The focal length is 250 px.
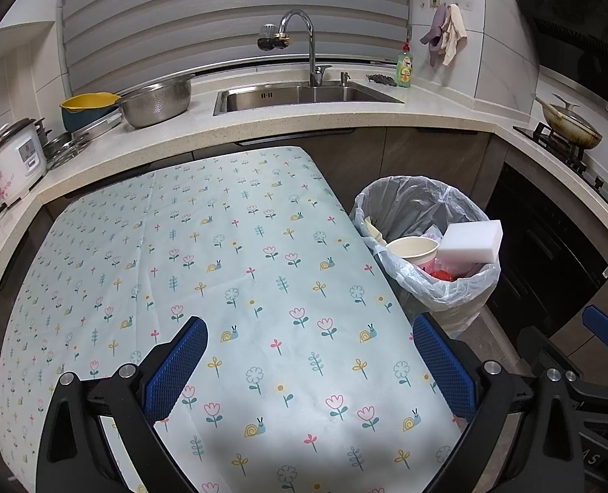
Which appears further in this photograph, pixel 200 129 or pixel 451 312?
pixel 200 129

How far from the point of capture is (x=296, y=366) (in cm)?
21.2

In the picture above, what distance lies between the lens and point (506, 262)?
2.610ft

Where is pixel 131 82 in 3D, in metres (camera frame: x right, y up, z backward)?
(-0.751, 0.705, -0.732)

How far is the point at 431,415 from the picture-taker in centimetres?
16.6

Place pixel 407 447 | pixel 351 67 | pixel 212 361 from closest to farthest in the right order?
pixel 407 447 → pixel 212 361 → pixel 351 67

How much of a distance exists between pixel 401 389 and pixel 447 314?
172mm

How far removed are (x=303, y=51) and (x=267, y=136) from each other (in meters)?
0.711

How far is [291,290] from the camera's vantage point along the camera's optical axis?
27.2 centimetres

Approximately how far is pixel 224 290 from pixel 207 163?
13.75 inches

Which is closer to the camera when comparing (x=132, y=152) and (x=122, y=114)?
(x=132, y=152)

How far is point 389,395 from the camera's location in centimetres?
18.6

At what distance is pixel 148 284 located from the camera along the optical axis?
11.03 inches

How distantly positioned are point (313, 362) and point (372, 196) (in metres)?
0.297

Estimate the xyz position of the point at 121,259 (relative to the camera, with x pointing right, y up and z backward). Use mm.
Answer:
(-276, -21, -312)

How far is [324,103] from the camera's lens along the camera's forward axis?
60.7 cm

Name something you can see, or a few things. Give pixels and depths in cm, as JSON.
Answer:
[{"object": "bare tablecloth", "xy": [208, 254], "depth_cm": 31.4}]

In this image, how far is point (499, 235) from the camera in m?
0.307
